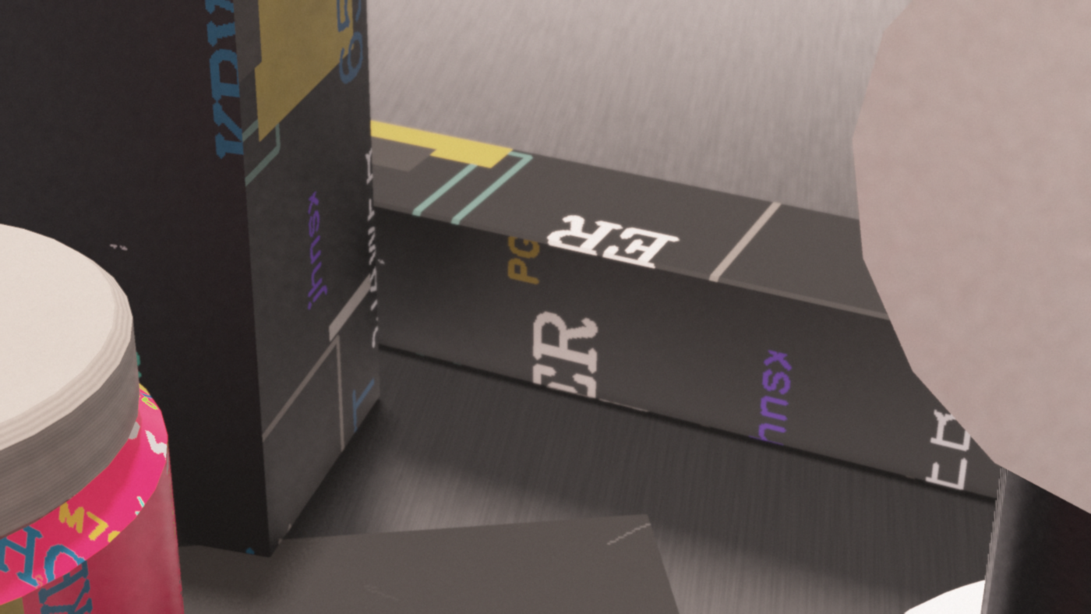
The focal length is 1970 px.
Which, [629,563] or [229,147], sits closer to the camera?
[229,147]

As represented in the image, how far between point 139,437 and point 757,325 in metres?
0.19

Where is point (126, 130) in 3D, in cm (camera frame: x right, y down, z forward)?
(-7.5, -3.2, 35.3)

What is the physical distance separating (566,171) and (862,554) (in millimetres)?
122

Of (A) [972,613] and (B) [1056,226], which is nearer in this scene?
(B) [1056,226]

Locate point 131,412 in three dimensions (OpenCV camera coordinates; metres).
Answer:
(-0.052, 0.013, 0.246)

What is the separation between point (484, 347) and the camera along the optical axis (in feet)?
1.49

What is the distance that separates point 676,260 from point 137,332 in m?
0.12

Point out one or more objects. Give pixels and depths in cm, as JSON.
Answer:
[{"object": "box", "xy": [654, 301], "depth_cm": 42.7}]

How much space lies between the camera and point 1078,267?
0.752ft

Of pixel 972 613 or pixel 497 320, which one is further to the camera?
pixel 497 320

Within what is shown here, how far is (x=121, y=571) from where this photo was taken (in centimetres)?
24.2

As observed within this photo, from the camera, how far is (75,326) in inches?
9.59

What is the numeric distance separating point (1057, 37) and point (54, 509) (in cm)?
12.8

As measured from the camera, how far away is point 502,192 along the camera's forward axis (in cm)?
45.4

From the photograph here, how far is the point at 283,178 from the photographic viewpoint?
369mm

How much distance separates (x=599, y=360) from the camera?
0.44 metres

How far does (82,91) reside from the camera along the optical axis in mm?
351
